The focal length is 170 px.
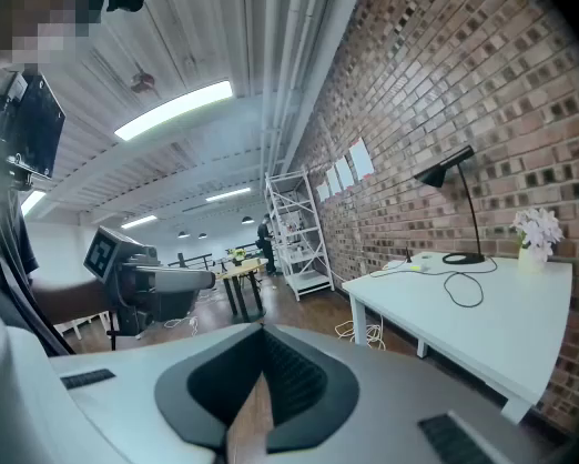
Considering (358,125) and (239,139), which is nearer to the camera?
(358,125)

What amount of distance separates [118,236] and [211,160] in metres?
3.66

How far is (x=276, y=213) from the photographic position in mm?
2384

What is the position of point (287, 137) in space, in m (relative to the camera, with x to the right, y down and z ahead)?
(0.006, -1.728, 2.856)

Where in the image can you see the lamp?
[434, 174]

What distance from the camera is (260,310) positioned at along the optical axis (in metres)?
2.26

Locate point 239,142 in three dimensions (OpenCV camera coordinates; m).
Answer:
(-0.920, -1.723, 2.901)

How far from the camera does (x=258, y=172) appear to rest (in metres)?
4.20

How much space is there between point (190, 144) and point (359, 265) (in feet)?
10.23

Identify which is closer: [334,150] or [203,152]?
[334,150]

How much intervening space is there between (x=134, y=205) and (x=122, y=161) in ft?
6.05

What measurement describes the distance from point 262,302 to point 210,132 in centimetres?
291.0

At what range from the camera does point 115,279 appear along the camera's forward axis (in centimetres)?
14.0

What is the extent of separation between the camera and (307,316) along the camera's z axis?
74.08 inches

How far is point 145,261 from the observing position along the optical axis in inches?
7.64

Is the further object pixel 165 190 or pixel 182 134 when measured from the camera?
pixel 165 190

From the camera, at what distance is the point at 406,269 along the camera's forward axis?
0.72 m

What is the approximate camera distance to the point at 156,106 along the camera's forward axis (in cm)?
94.4
